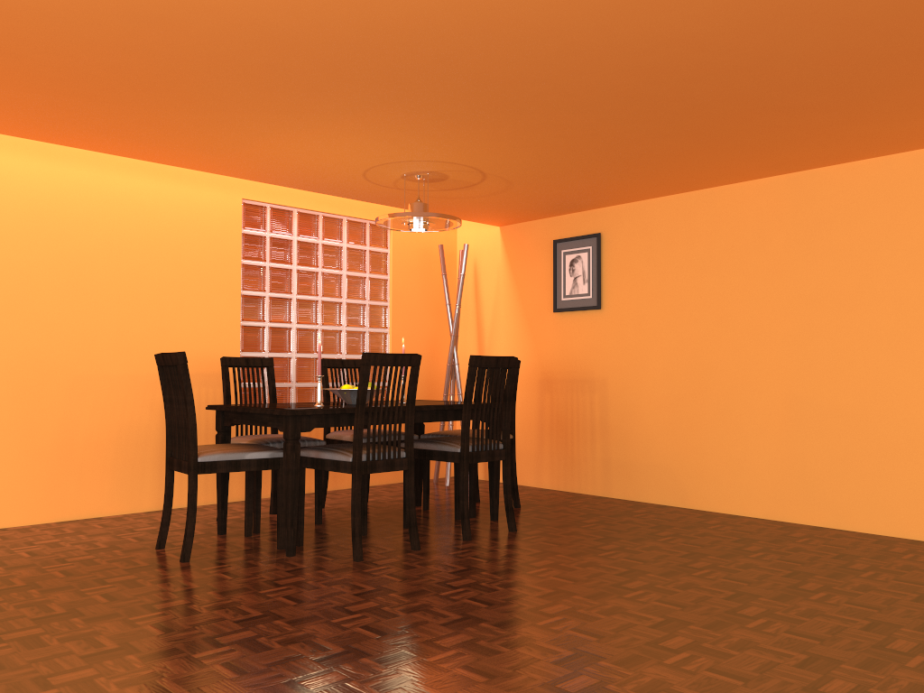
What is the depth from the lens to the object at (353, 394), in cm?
375.3
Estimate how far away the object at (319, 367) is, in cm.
351.9
